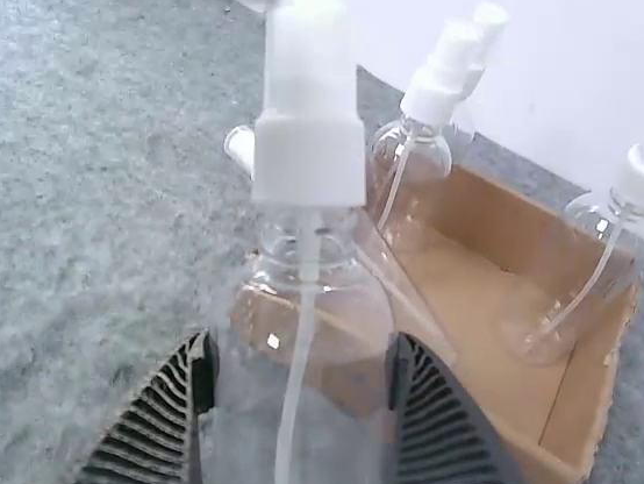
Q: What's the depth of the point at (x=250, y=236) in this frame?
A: Somewhere near 294 mm.
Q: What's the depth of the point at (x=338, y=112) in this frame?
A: Somewhere near 109 mm.
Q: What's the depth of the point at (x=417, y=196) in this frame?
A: Somewhere near 275 mm.
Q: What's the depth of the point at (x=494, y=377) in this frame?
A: Somewhere near 261 mm.
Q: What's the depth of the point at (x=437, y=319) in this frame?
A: Somewhere near 278 mm.
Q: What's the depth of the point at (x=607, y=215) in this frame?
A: Somewhere near 228 mm.
